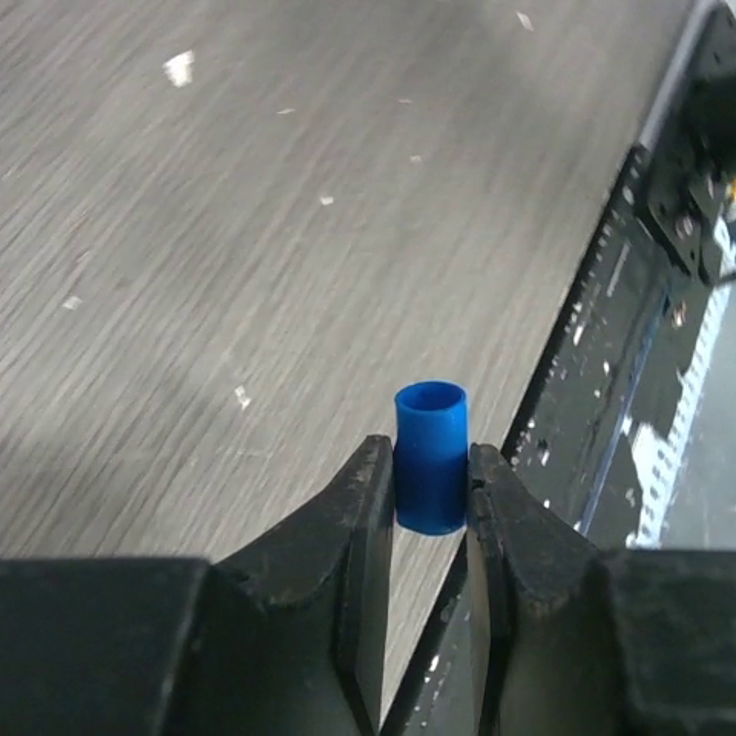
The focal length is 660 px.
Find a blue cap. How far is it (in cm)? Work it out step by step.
Pixel: (430, 456)
Edge pixels: (431, 382), (431, 534)
Span in the image = 534 - 382 = 152 px
Physical span ~ 3.2 cm
Depth = focal length * physical span / span in the image = 660 * 3.2 / 152 = 13.9 cm
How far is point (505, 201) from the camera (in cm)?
30.6
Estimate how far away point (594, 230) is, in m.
0.363
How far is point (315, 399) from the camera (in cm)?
23.5
